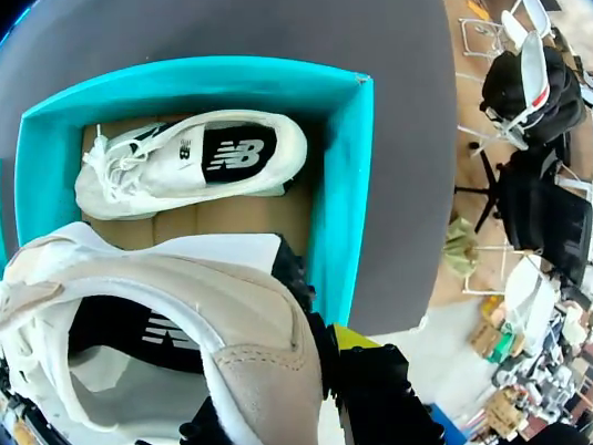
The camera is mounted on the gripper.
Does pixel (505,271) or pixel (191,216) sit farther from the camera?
I think pixel (505,271).
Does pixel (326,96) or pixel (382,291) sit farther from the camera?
I think pixel (382,291).
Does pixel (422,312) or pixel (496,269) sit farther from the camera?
I think pixel (496,269).
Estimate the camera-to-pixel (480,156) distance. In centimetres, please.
Estimated at 114.4 cm.
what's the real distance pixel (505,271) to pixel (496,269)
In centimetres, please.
My estimate is 20.9 cm.
